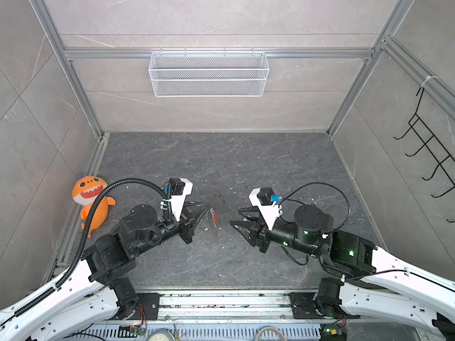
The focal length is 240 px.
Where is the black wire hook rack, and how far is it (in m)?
(437, 152), 0.722 m
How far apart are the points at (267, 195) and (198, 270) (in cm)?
45.6
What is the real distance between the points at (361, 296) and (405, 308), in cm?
8.9
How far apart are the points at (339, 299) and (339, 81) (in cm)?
83.3
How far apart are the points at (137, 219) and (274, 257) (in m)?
0.584
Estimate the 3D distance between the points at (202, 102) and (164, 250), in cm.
65.2
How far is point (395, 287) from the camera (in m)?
0.459
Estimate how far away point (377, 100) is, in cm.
96.8
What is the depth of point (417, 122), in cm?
77.2
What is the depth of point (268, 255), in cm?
85.4
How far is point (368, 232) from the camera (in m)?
0.909
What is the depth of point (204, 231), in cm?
90.9
